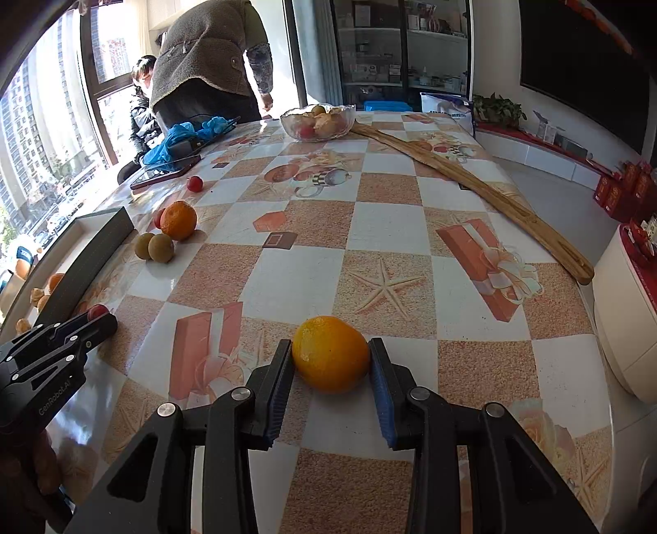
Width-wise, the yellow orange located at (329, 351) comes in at 36 millimetres.
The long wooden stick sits 244 millimetres from the camera.
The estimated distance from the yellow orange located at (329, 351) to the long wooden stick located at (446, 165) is 251 millimetres.
